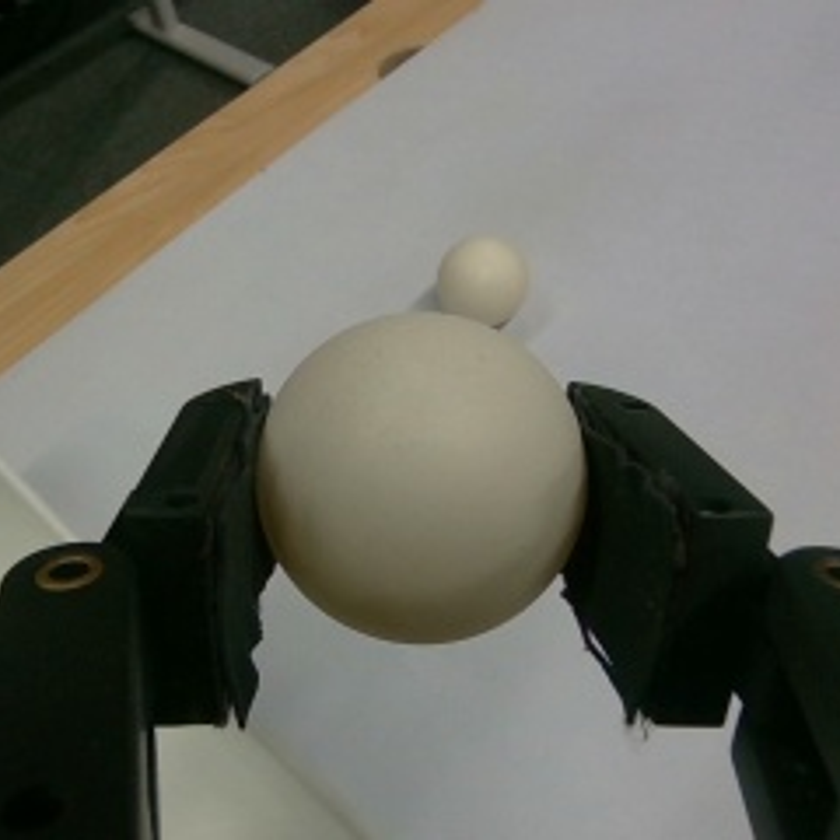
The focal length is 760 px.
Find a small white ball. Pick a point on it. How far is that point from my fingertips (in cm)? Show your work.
Where the fingertips would meet: at (407, 471), depth: about 11.4 cm
Small white ball: at (484, 267), depth: about 32.2 cm
Ahead = object depth - fingertip depth = 32.2 - 11.4 = 20.8 cm
Right of the fingertips: about 5.0 cm
Down from the fingertips: about -7.3 cm
Distance = sqrt(ahead^2 + right^2 + down^2) = sqrt(20.8^2 + 5.0^2 + (-7.3)^2) = 22.6 cm
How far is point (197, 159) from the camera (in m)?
0.491
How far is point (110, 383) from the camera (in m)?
0.364
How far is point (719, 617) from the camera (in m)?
0.073
